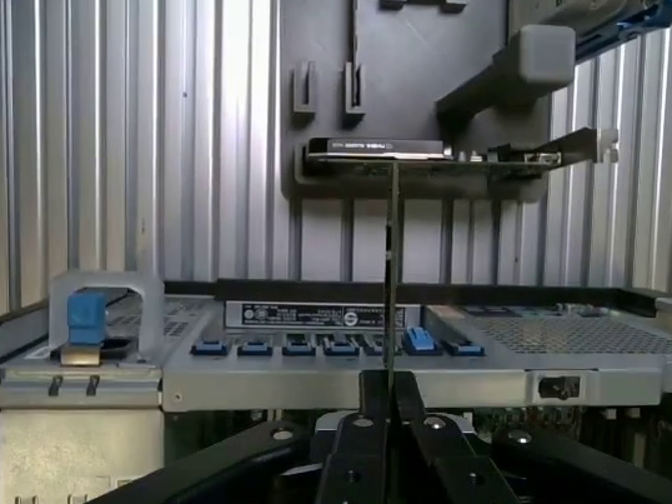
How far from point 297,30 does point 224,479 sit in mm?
336

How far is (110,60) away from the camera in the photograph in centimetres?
34.9

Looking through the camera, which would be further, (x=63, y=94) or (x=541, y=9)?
(x=63, y=94)

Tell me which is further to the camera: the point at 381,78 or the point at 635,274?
the point at 635,274

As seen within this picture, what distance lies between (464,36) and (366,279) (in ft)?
0.653

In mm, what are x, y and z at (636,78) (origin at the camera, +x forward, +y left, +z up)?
(396, -249, 144)

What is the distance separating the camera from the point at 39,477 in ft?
0.666

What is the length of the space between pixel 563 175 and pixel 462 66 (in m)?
0.122

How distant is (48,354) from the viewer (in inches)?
8.41

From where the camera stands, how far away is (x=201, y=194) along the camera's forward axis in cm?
36.3

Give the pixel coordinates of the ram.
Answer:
(391, 265)

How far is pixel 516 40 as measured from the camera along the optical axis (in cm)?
23.9

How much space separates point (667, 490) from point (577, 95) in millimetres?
380

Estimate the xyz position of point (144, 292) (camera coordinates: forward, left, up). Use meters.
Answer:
(0.233, 0.090, -0.019)

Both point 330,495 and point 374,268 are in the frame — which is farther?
point 374,268

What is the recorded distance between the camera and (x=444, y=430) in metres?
0.109

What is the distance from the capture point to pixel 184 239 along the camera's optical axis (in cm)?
36.4

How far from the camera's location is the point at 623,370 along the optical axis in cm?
22.5
